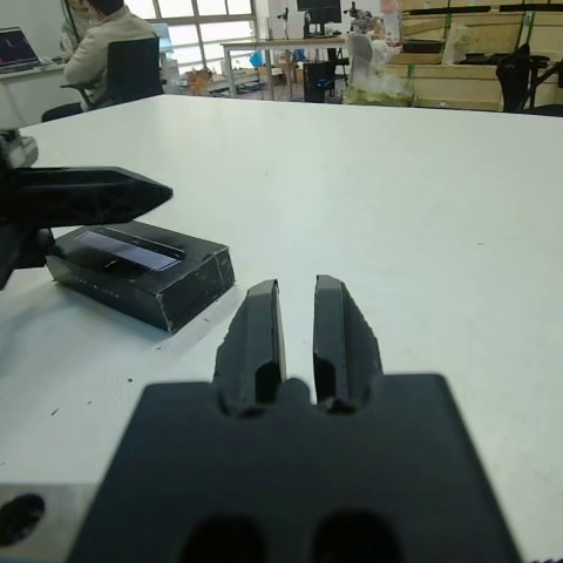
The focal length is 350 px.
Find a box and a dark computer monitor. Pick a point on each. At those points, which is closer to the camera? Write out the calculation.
Box: pixel (156, 275), depth ≈ 19.0 cm
Dark computer monitor: pixel (5, 47), depth ≈ 219.4 cm
Compare the depths: 19.0 < 219.4
Answer: box
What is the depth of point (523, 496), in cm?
11.2
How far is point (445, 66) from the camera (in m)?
2.124
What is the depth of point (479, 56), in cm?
219.6
